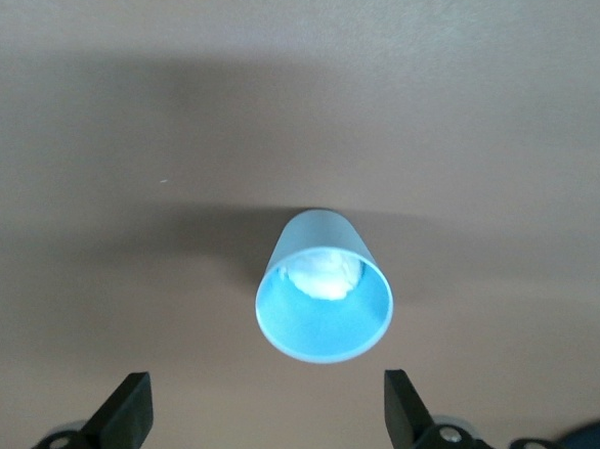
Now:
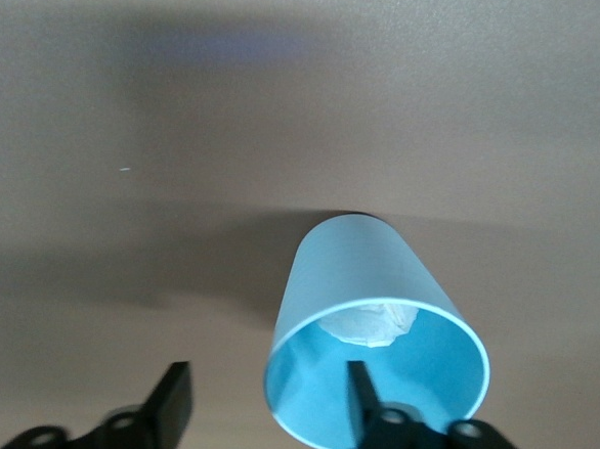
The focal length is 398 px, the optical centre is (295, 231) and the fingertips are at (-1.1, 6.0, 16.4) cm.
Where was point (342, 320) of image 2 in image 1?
[311, 280]
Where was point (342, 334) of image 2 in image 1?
[311, 292]
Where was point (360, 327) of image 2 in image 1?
[324, 286]
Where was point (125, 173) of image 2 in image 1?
[164, 184]
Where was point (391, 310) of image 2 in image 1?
[343, 272]
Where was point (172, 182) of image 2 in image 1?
[196, 189]
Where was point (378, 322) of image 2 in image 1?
[335, 281]
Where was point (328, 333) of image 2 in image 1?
[301, 292]
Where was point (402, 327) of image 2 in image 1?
[352, 285]
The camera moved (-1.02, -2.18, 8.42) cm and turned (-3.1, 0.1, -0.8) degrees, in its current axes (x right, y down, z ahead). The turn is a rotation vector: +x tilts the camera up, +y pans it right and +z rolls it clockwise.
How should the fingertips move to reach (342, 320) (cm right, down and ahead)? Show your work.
Same point in image 1: (311, 280)
Lens distortion: small
Corrected for the turn = (311, 280) rotated by (3.1, -0.1, 0.8) degrees = (310, 258)
Shift in y = 258 - 320 = -62 px
Pixels from centre = 258 - 231 = 27 px
Depth = (focal length · move down - pixels from centre · move ahead) / shift = (398 · (-2.18) - 27 · 8.42) / (-62) = (-867.64 - 227.34) / (-62) = -1094.98 / (-62) = 17.7 cm
Right of the camera = (x - centre x) · depth / focal length = (342 - 295) · 17.7 / 398 = 2.1 cm
Down from the camera = (y - centre y) · depth / focal length = (320 - 231) · 17.7 / 398 = 4.0 cm
Offset = (right, down, depth) - fingertips = (2.1, 4.0, 17.7) - (-1.1, 6.0, 16.4) = (3.2, -2.0, 1.3) cm
If I closed now, would that point be between the fingertips? no
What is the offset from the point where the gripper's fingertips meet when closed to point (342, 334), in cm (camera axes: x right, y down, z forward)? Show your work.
Same point in image 1: (311, 292)
Lens distortion: small
Corrected for the turn = (311, 292) rotated by (3.1, -0.1, 0.8) degrees = (310, 270)
Shift in y = 270 - 334 = -64 px
Pixels from centre = 270 - 231 = 39 px
Depth = (focal length · move down - pixels from centre · move ahead) / shift = (398 · (-2.18) - 39 · 8.42) / (-64) = (-867.64 - 328.38) / (-64) = -1196.02 / (-64) = 18.7 cm
Right of the camera = (x - centre x) · depth / focal length = (342 - 295) · 18.7 / 398 = 2.2 cm
Down from the camera = (y - centre y) · depth / focal length = (334 - 231) · 18.7 / 398 = 4.8 cm
Offset = (right, down, depth) - fingertips = (2.2, 4.8, 18.7) - (-1.1, 6.0, 16.4) = (3.3, -1.2, 2.3) cm
If I closed now, would that point be between the fingertips? no
